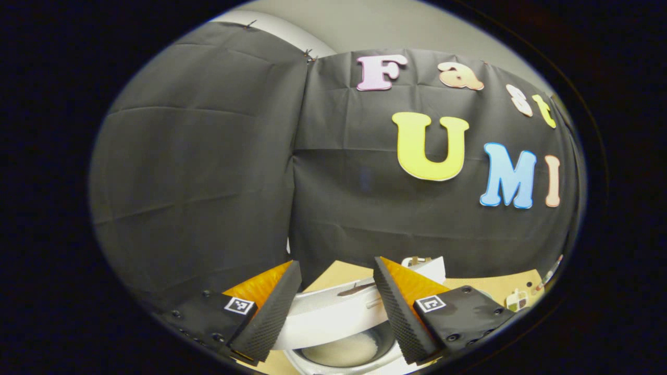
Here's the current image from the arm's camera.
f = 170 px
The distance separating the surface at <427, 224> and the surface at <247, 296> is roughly 71.8 centimetres.
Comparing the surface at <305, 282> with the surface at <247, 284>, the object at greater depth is the surface at <305, 282>.
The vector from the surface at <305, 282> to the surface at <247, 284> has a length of 107.1 centimetres.
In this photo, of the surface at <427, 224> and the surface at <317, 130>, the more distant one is the surface at <317, 130>.
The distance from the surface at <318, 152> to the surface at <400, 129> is 43.1 centimetres.
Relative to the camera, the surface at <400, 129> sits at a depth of 64.1 centimetres.
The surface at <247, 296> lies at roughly 7.5 centimetres from the camera.
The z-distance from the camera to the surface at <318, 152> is 83.8 centimetres.
